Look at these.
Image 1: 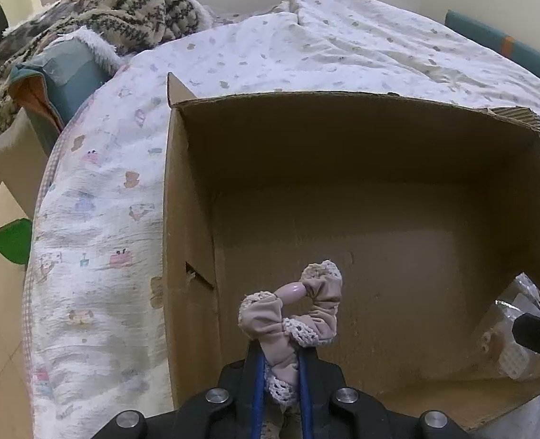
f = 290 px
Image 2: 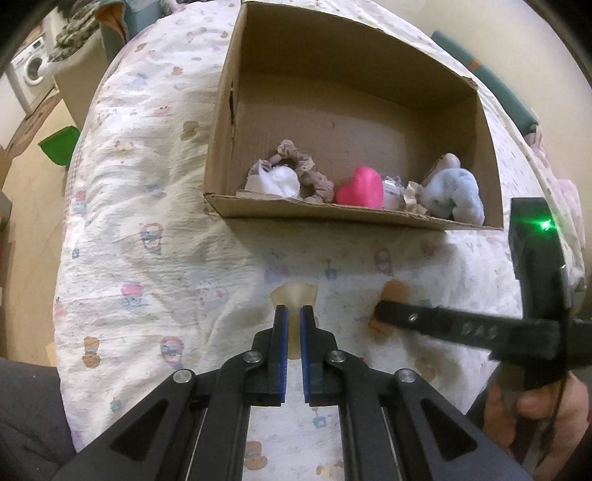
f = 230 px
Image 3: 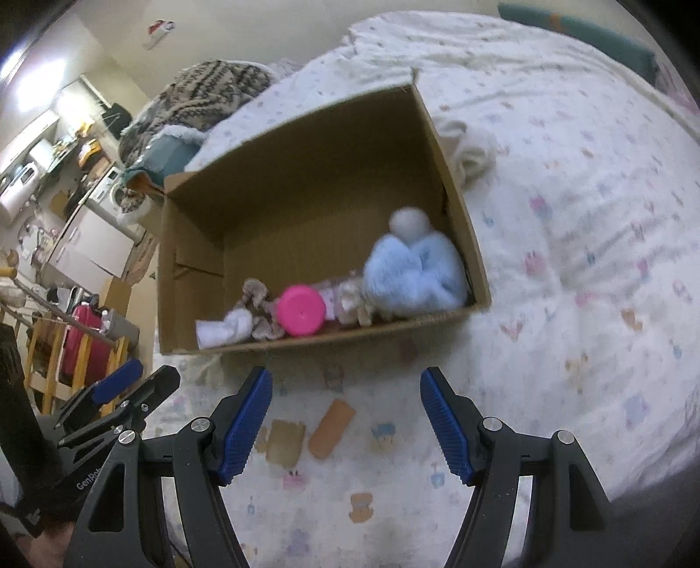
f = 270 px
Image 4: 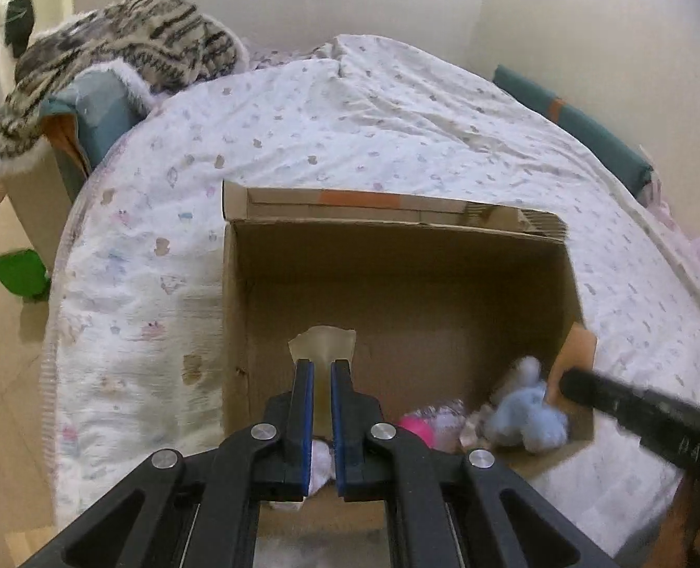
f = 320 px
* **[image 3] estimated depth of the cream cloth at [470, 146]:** 23 centimetres
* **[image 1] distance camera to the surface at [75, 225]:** 26 centimetres
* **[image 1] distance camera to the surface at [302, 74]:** 58 centimetres
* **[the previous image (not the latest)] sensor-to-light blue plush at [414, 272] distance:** 16 centimetres
